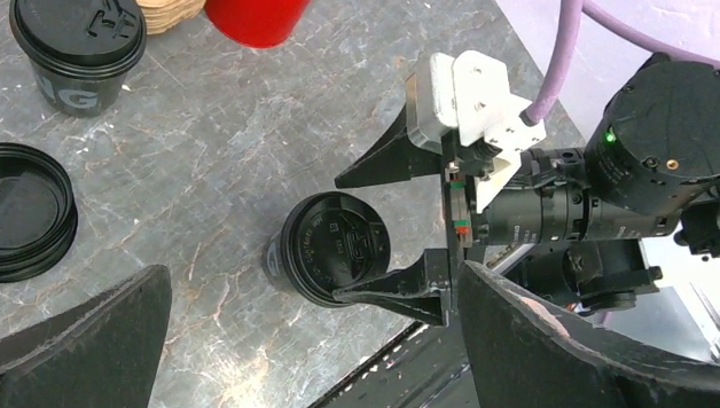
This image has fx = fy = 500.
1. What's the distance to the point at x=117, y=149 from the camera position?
41.7 cm
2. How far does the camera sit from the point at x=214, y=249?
43.1 cm
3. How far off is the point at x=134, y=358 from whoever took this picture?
11.4 cm
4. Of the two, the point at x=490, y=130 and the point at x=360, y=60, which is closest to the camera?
the point at x=490, y=130
